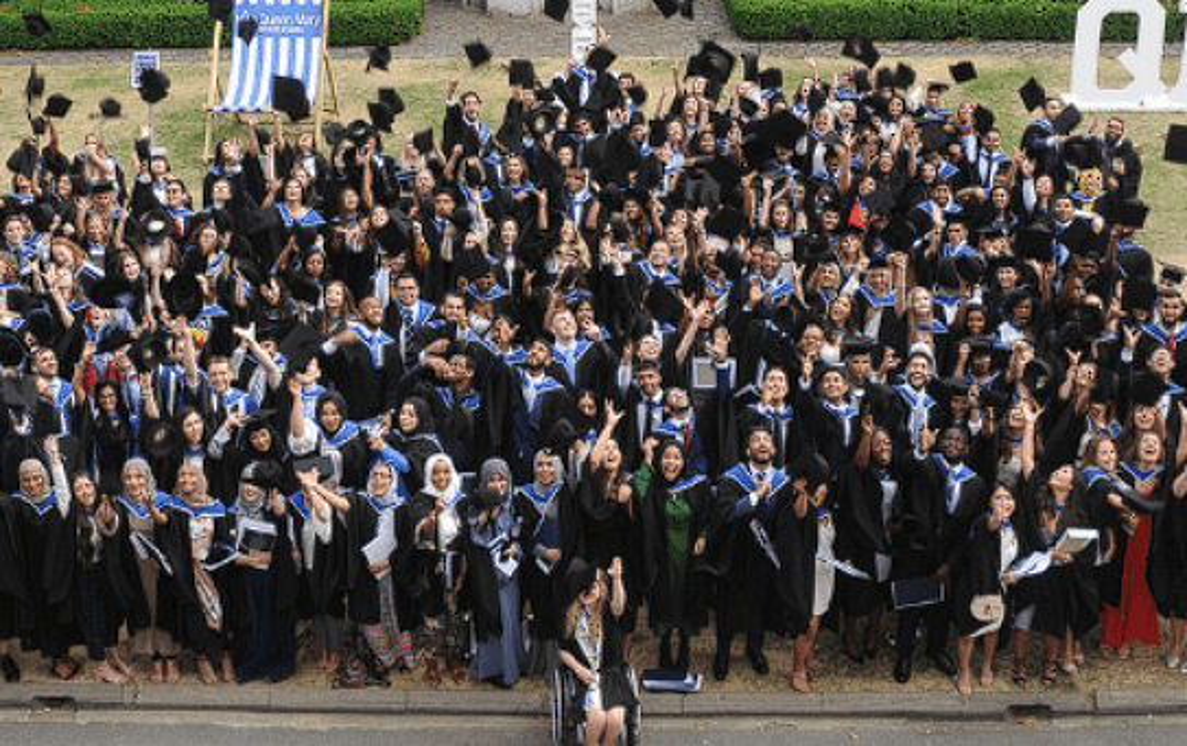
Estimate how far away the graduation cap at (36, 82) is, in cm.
1303.1
